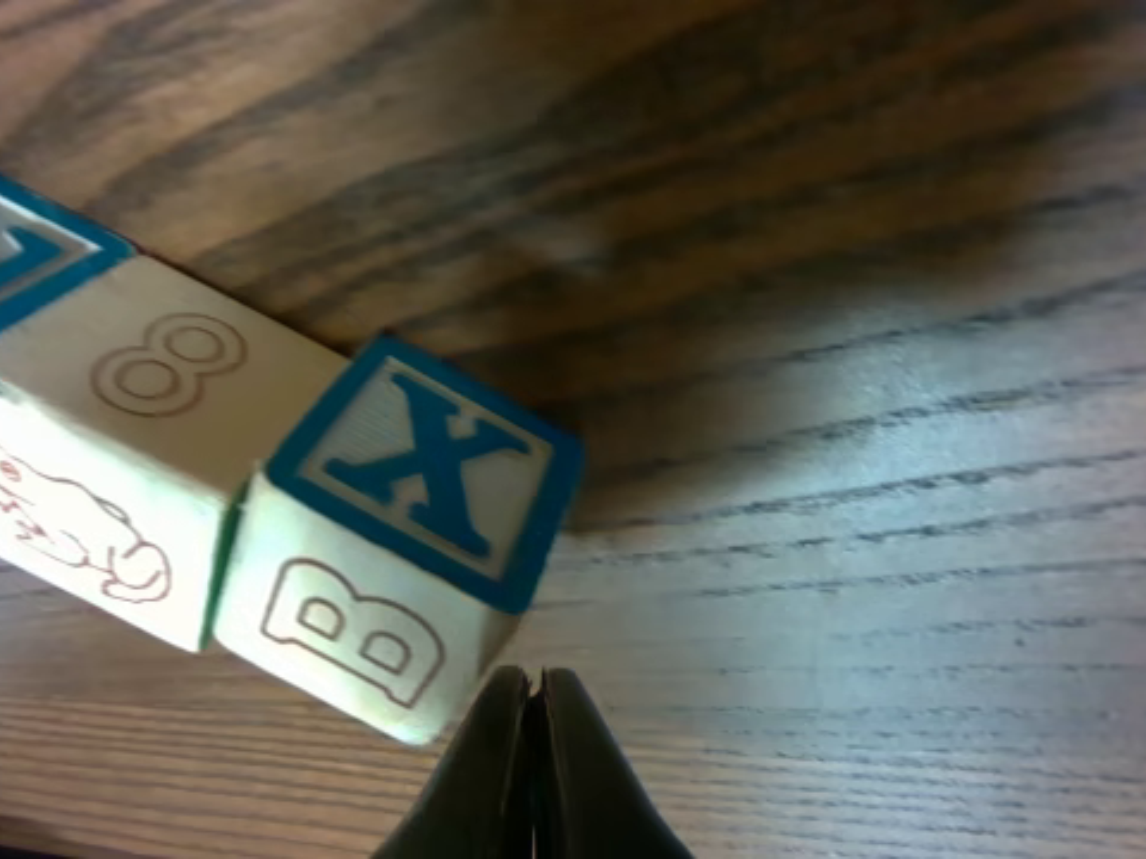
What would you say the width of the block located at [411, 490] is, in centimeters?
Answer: Something like 2.9 centimeters.
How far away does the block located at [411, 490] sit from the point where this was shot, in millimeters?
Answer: Approximately 81 millimeters.
